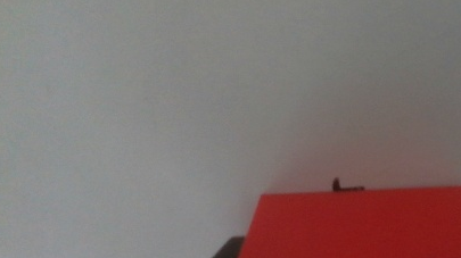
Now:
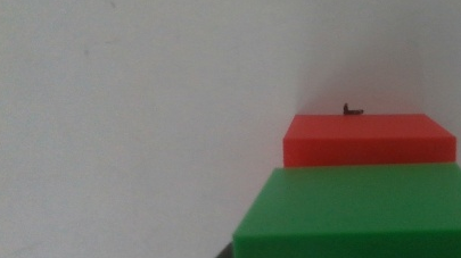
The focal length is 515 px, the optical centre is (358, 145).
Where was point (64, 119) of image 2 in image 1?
out of view
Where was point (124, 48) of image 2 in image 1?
out of view
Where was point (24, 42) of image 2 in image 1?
out of view
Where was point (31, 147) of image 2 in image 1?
out of view
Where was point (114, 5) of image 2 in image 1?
out of view
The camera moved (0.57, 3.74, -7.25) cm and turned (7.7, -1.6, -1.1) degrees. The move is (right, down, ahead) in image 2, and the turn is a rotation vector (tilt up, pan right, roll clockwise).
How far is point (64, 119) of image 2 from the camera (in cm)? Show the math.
In image 1: out of view, so can't triangulate
Depth by eye ≈ 18.3 cm
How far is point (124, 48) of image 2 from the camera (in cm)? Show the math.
In image 1: out of view, so can't triangulate
Depth by eye ≈ 18.0 cm
